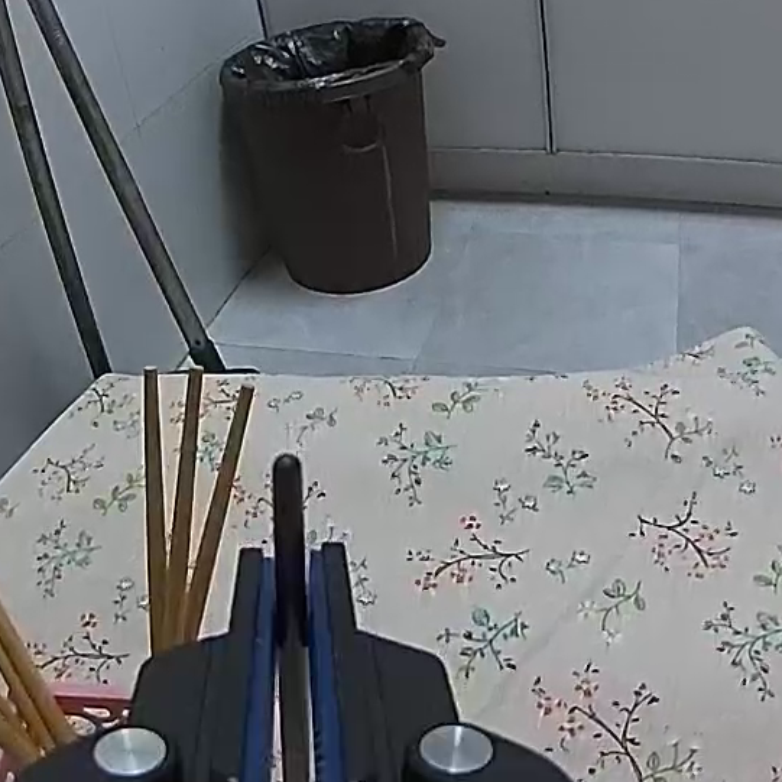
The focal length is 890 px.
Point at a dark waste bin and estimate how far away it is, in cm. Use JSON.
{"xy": [327, 99], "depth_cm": 98.2}
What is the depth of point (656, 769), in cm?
33.5
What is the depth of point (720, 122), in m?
1.068
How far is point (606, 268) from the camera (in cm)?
110.5
